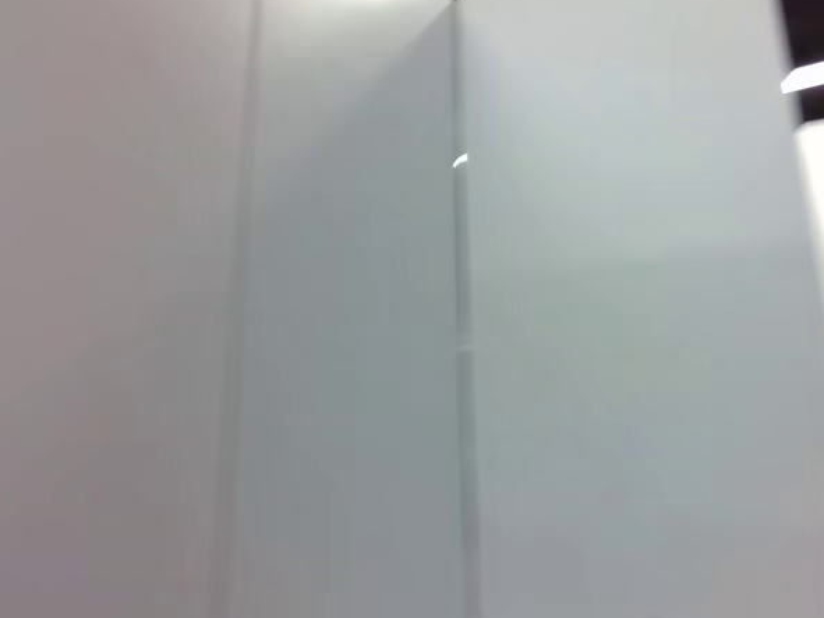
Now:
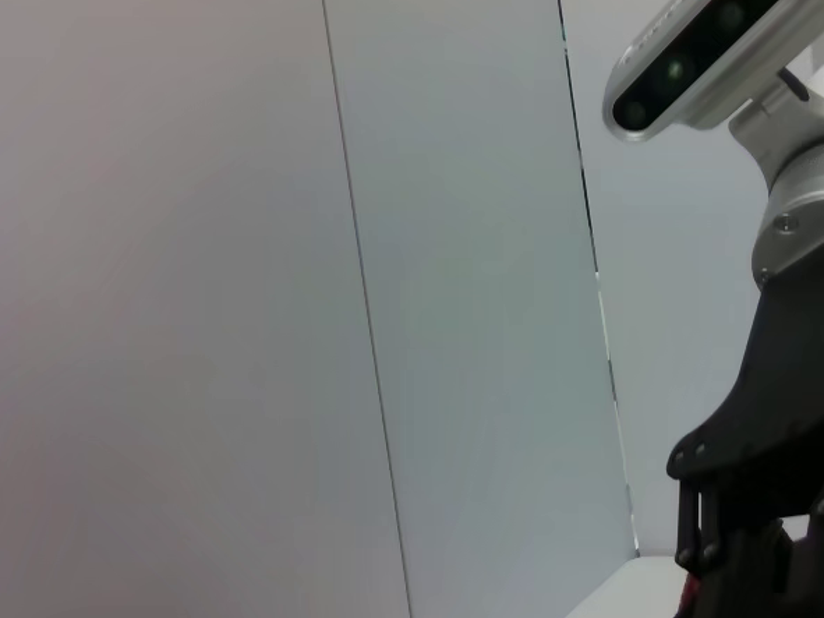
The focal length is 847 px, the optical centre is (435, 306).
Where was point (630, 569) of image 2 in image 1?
out of view
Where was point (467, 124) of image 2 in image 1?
[353, 419]
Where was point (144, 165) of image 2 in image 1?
[16, 409]
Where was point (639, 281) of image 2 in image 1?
[500, 601]
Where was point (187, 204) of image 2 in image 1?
[48, 452]
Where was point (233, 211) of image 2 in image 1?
[93, 465]
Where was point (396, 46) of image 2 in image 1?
[298, 340]
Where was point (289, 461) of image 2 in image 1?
out of view
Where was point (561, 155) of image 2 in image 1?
[442, 462]
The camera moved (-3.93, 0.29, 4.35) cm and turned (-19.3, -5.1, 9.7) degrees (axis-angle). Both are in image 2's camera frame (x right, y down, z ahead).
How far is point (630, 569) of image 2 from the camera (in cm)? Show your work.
Match in image 1: out of view, so can't triangulate
Depth by eye ≈ 92.2 cm
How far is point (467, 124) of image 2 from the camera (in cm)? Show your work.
Match in image 1: (353, 419)
Lens distortion: small
With the camera's turn undone = (353, 419) rotated by (19.3, 5.1, -9.7) degrees = (424, 138)
Shift in x = 424 − 467 = -43 px
Pixels from centre = 424 − 435 = -11 px
Depth = (focal length × move right − pixels from centre × move ahead) / shift = (847 × (-3.93) − (-11) × 4.35) / (-43) = (-3328.71 − (-47.85)) / (-43) = -3280.86 / (-43) = 76.3 cm
